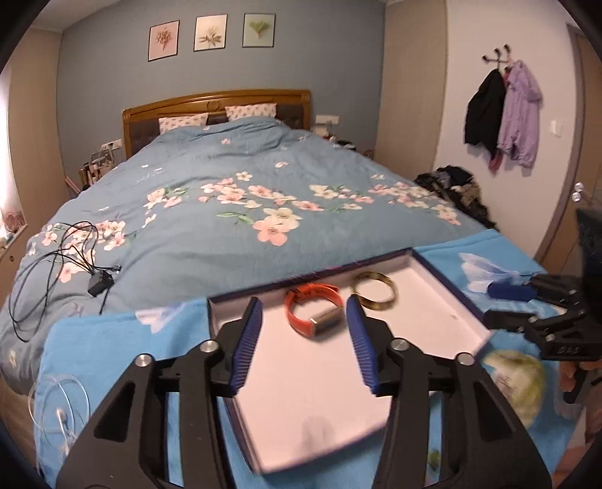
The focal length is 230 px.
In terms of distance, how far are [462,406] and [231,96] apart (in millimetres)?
2233

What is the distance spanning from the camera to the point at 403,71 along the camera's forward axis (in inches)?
66.86

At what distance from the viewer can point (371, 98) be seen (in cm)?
214.0

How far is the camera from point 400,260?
329 millimetres

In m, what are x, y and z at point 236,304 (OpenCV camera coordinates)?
(-0.075, 0.069, 0.246)

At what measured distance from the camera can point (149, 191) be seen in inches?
27.31

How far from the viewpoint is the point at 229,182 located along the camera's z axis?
2.349 ft

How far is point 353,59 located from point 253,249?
2.45 metres

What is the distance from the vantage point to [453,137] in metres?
1.47

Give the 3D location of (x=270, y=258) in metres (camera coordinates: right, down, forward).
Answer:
(-0.063, 0.031, 0.442)

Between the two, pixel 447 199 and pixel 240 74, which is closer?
pixel 447 199

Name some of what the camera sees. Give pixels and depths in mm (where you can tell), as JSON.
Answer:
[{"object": "shallow white-lined box", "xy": [444, 301], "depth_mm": 276}, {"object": "gold bangle", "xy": [374, 291]}, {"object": "wooden headboard", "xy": [216, 103], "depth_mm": 1665}]

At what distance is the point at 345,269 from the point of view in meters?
0.29

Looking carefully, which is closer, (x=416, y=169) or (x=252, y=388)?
(x=252, y=388)

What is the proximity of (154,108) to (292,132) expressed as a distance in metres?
1.29

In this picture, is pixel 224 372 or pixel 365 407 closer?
pixel 224 372

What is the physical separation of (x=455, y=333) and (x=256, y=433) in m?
0.25

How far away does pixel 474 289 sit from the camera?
0.29m
